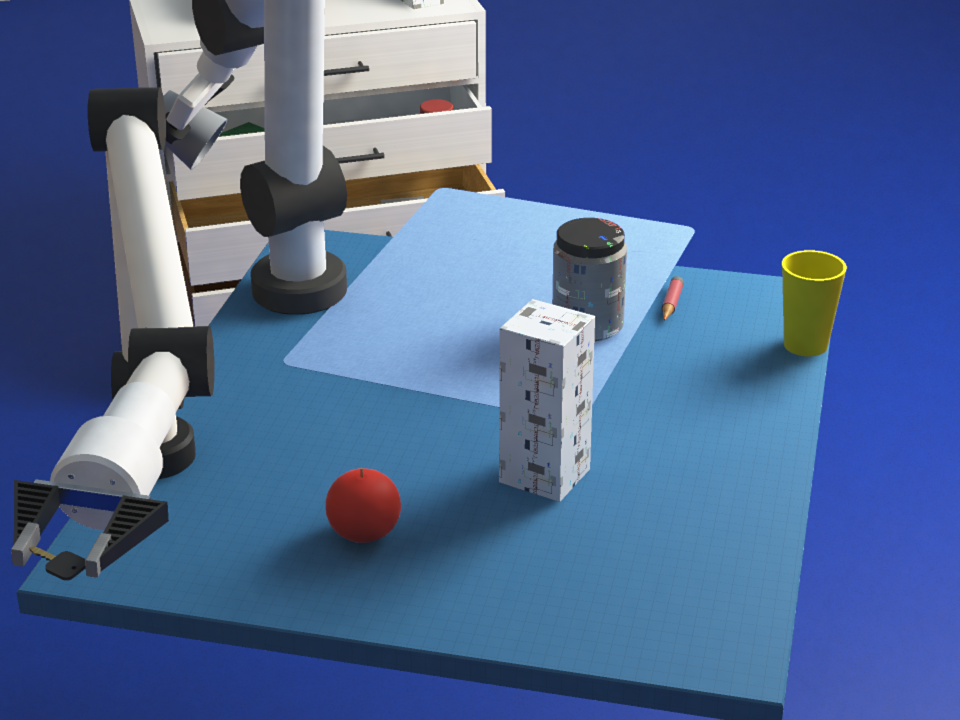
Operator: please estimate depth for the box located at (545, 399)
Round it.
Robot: 1.8 meters
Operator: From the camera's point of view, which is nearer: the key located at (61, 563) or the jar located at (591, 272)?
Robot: the key
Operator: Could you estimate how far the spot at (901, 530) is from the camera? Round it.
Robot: 3.0 meters
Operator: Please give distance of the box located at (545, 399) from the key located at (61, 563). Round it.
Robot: 0.6 meters
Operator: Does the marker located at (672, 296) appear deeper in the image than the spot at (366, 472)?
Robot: yep
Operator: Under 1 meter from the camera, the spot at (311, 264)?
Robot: nope
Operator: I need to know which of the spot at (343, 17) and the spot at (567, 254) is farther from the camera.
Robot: the spot at (343, 17)
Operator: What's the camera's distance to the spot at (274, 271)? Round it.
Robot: 2.2 meters
